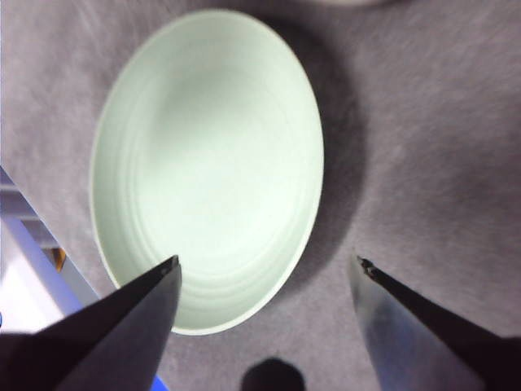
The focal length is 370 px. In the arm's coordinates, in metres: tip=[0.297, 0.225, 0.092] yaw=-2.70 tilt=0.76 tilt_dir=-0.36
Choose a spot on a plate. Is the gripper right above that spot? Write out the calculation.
Plate: pixel (204, 164)
Going straight down, the gripper lands at: (355, 271)
Gap right in the picture ≈ -0.106 m
Gap up in the picture ≈ 0.069 m
Picture right, in the arm's axes = (cos(yaw), sin(yaw)) = (cos(-2.70), sin(-2.70)) = (-0.904, -0.427)
Picture up, in the arm's axes = (-sin(yaw), cos(yaw)) = (0.427, -0.904)
Move = gap right × picture right + gap up × picture up = -0.106 × (-0.904, -0.427) + 0.069 × (0.427, -0.904) = (0.125, -0.017) m
New position = tip + move = (0.297, 0.225) + (0.125, -0.017) = (0.422, 0.208) m
Length of the move = √(0.125² + (-0.017)²) = 0.126 m
Lined up (within 0.02 m)? 0.126 ≥ 0.02, so no
